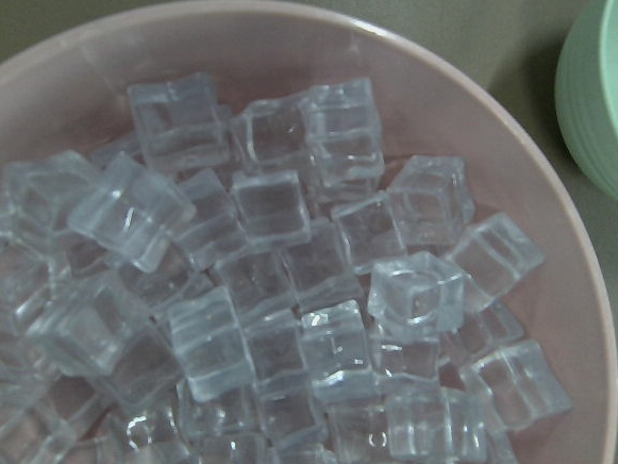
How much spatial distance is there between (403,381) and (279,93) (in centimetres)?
10.2

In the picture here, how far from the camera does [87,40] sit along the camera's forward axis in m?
0.110

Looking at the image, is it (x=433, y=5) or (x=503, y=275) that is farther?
(x=433, y=5)

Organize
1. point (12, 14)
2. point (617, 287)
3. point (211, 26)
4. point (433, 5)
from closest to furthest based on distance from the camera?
1. point (211, 26)
2. point (12, 14)
3. point (433, 5)
4. point (617, 287)

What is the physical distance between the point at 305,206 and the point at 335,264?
0.074 ft

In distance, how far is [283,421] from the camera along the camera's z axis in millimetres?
162

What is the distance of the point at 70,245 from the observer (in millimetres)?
138

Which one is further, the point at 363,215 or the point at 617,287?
the point at 617,287

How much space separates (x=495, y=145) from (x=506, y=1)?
0.156m

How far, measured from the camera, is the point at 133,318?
0.486 ft

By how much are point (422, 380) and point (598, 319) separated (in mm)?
56

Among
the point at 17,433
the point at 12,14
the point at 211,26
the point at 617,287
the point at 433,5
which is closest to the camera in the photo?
the point at 211,26

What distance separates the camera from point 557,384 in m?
0.160

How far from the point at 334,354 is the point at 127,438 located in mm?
70

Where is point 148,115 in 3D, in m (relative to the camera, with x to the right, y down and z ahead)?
(-0.046, -0.034, 0.142)

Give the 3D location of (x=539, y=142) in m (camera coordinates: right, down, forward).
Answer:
(0.122, -0.047, 0.259)

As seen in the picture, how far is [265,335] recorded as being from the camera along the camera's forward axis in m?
0.162

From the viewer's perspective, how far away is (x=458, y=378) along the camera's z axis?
0.169 meters

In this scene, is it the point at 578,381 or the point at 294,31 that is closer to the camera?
the point at 294,31

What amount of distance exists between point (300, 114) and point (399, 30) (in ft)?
0.388

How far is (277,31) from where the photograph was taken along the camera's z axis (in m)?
0.127

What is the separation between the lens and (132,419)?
0.154 meters

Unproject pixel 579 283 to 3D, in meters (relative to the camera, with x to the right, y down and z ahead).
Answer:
(0.082, 0.016, 0.148)
